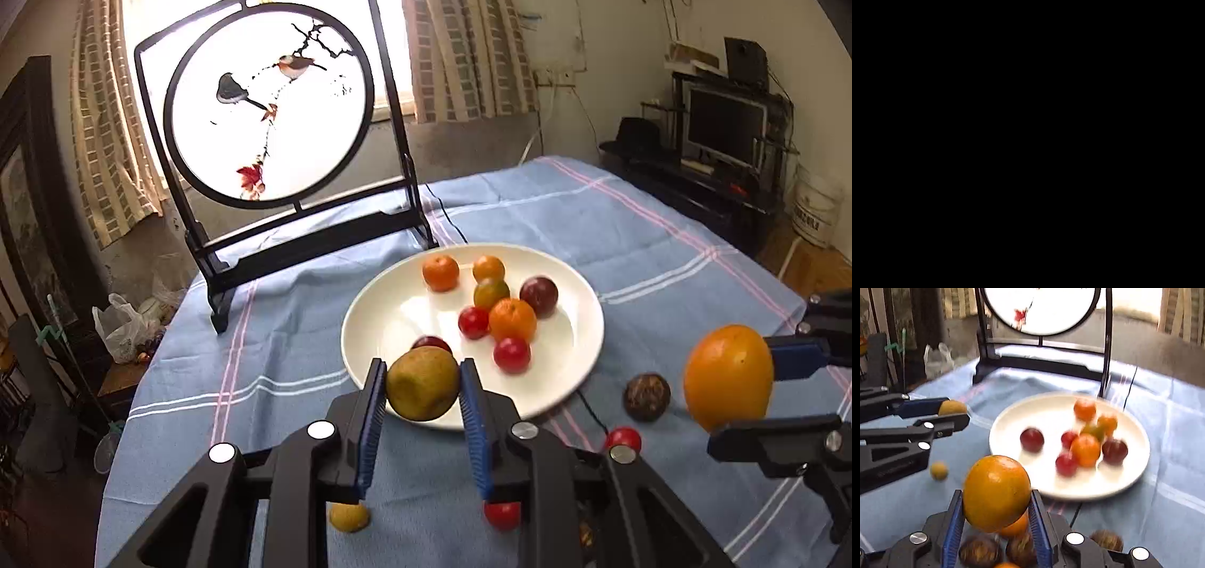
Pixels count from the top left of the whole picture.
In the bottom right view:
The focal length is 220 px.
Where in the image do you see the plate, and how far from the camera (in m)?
[1139, 463], 0.298 m

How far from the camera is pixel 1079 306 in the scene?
17.84 inches

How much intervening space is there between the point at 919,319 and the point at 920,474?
1496 millimetres

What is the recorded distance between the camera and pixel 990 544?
20.7cm

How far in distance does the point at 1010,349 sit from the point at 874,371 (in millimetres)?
1651

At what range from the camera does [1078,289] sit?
432mm

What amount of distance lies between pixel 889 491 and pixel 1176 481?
1.468 ft

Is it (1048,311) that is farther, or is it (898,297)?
(898,297)

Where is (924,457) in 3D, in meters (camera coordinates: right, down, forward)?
(-0.067, 0.018, 0.128)

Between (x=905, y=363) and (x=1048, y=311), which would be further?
(x=905, y=363)

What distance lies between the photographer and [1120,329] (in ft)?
3.362

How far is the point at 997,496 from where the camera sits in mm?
100

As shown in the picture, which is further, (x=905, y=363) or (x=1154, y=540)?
(x=905, y=363)

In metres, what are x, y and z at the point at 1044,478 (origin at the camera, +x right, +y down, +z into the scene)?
(0.018, 0.070, 0.306)

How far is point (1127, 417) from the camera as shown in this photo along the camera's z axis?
385 mm

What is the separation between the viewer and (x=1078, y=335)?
115.7cm

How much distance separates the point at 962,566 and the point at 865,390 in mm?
210

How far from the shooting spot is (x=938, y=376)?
1.304 meters
